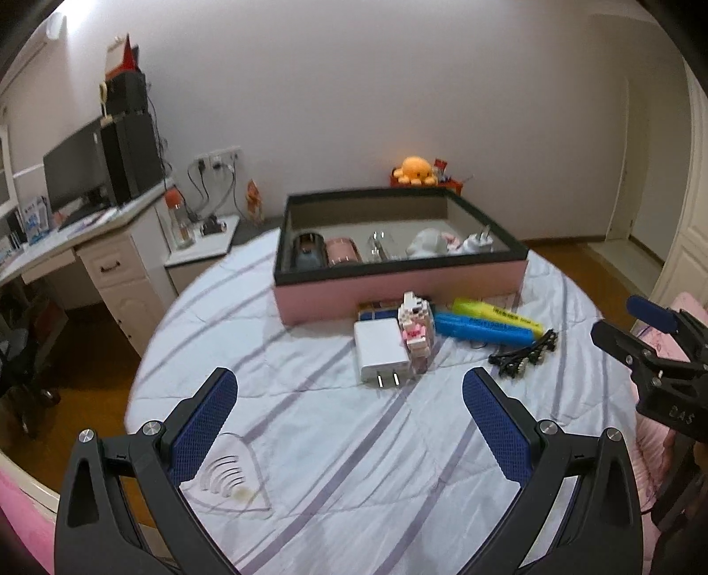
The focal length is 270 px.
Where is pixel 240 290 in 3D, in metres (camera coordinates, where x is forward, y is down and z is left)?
(0.312, -0.001, 0.129)

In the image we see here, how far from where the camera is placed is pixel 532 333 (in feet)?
0.693

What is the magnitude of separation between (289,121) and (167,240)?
0.770 m

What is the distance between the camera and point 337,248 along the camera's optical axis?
29.3cm

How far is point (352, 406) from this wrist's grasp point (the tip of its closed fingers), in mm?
80

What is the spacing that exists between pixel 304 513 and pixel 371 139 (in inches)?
55.22

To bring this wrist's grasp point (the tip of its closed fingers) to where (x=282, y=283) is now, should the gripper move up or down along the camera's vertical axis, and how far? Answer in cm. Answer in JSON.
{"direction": "up", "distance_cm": 4.1}

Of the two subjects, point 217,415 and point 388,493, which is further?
point 388,493

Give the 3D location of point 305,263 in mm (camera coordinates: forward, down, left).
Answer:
(328, -34, 50)

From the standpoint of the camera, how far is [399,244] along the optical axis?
1.263 feet

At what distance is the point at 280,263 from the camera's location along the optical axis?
0.881ft

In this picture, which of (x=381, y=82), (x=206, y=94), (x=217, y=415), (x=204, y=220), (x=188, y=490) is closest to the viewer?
(x=217, y=415)

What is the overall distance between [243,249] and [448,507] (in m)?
0.406

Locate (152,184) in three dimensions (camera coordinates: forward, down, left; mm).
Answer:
(906, -469, 853)

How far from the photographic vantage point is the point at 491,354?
22.1 centimetres

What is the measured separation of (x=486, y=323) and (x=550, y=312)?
10.7cm

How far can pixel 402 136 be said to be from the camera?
121.3 cm

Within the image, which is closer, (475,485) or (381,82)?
(475,485)

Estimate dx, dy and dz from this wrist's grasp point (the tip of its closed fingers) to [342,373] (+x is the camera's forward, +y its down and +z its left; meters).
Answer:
(0.086, 0.033, 0.004)

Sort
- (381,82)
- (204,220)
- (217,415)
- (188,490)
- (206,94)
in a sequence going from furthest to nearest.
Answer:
1. (204,220)
2. (381,82)
3. (206,94)
4. (188,490)
5. (217,415)

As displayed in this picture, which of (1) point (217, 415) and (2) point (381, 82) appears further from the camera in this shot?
(2) point (381, 82)

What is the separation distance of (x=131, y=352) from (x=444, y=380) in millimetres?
1578

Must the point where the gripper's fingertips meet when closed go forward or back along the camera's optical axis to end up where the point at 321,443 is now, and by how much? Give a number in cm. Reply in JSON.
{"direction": "forward", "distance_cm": 3.6}

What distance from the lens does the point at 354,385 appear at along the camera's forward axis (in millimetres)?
206

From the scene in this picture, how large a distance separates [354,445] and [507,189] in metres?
1.880

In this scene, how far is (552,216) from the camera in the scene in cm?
170.2

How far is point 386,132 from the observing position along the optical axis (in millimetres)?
1190
